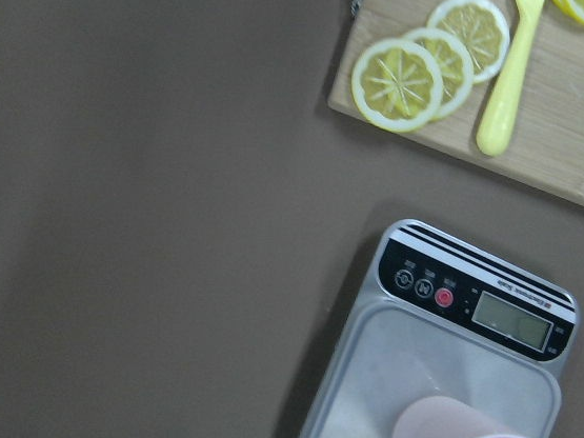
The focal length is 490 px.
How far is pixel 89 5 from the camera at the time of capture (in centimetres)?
32.3

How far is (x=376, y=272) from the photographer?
1.035ft

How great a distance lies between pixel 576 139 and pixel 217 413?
1.009 ft

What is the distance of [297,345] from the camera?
0.33m

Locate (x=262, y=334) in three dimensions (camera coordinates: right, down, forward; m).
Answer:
(-0.020, 0.078, 0.332)

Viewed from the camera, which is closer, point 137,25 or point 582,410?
point 137,25

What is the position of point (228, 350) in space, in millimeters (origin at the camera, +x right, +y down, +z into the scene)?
(-42, 88, 330)

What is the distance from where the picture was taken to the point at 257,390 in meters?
0.33

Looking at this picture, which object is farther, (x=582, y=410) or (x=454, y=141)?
(x=582, y=410)

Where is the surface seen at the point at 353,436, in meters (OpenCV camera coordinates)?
(0.037, 0.132, 0.298)

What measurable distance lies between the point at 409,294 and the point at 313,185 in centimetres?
9.6

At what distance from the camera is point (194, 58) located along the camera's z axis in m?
0.33

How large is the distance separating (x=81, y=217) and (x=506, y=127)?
11.23 inches

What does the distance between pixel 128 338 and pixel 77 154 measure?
125 mm

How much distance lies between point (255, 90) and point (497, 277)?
0.20m

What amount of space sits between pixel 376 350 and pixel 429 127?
14.9 centimetres

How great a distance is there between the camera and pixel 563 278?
13.64 inches

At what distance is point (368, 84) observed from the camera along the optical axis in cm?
31.4

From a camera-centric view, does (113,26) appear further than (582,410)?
No

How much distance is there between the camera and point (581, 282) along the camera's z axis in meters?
0.35

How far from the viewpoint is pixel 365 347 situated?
299 mm
